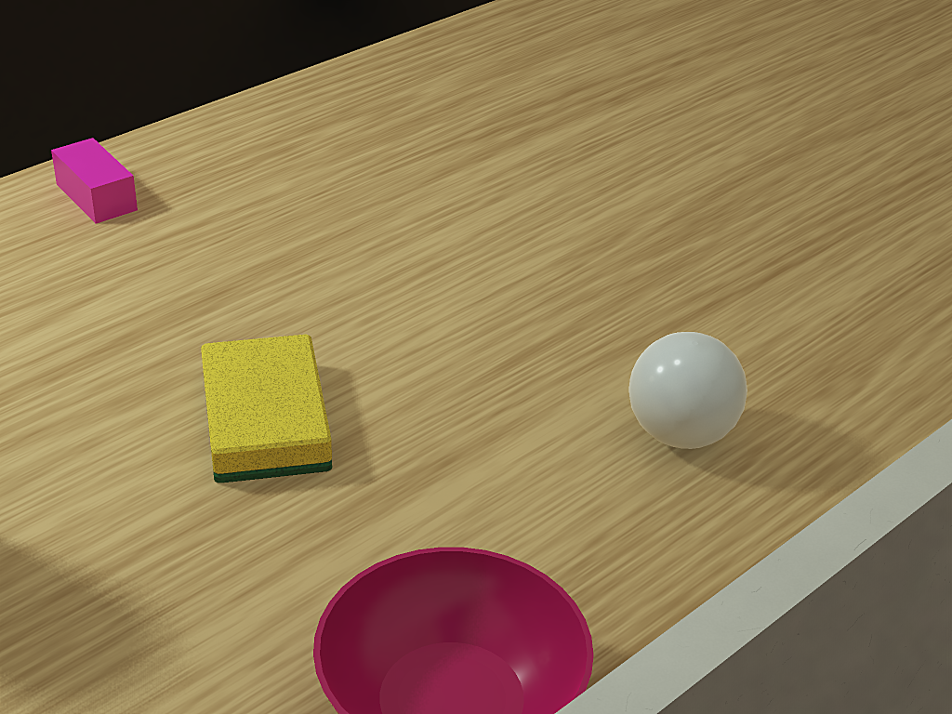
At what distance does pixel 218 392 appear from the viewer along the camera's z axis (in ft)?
2.831

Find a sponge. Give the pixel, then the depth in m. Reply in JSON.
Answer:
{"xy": [265, 409], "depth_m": 0.853}

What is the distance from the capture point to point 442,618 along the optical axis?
0.748 m

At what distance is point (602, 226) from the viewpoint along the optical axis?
1064 millimetres

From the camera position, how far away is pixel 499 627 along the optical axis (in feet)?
2.442

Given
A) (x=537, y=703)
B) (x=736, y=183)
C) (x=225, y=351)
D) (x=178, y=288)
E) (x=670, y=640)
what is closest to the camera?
(x=670, y=640)

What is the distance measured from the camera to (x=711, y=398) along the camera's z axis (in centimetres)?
83.3

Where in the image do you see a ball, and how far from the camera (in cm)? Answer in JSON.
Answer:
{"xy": [688, 390], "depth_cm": 83.2}

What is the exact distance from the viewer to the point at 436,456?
0.862m

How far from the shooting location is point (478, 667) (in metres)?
0.734

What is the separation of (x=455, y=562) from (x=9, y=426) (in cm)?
29.2

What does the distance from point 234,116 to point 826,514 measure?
2.488ft

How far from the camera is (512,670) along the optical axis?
73.2 centimetres

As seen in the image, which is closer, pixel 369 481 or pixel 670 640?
pixel 670 640

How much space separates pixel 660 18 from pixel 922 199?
0.339 metres

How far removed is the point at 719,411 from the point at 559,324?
16.2cm

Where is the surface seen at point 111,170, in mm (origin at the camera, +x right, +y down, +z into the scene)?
(-252, -129, 1046)

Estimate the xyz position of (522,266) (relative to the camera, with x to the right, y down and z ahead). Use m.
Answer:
(0.032, -0.061, 1.020)
